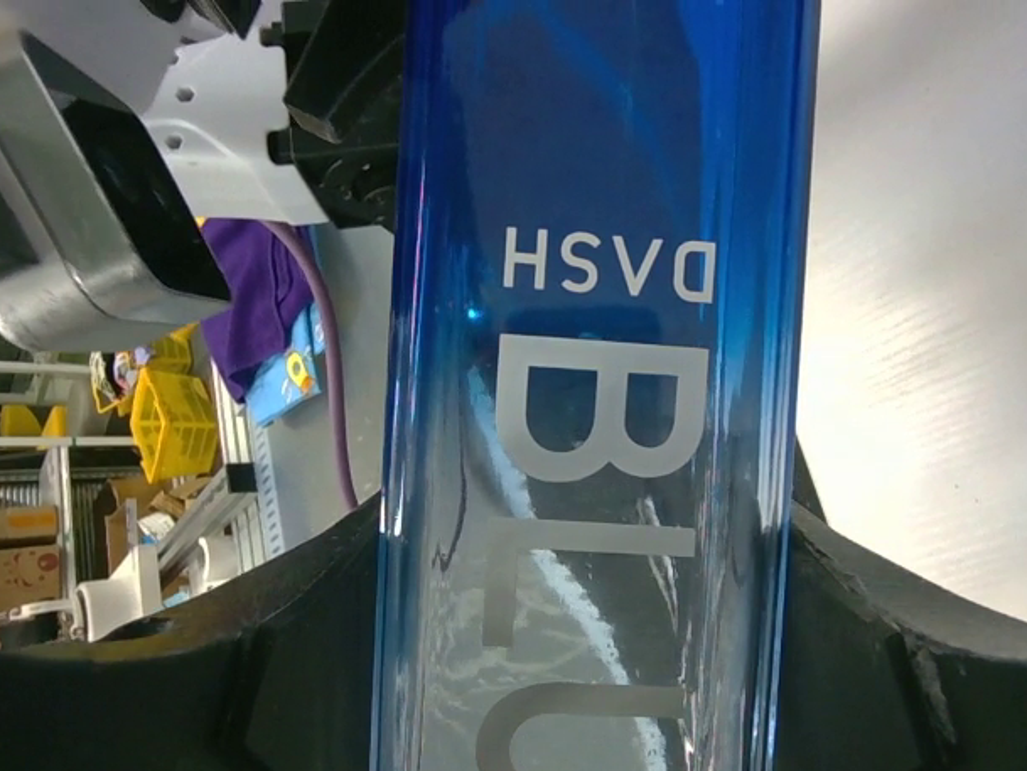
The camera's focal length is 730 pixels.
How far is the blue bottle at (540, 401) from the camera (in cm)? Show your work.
Actual size ≈ 5.7 cm
Endpoints: (390, 394), (791, 414)
Size in the image = √((791 − 390)² + (414 − 394)²) = 401 px
Depth = focal length × actual size / size in the image = 730 × 5.7 / 401 = 10.4 cm
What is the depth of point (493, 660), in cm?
9.9
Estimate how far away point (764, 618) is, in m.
0.10
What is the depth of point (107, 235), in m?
0.11
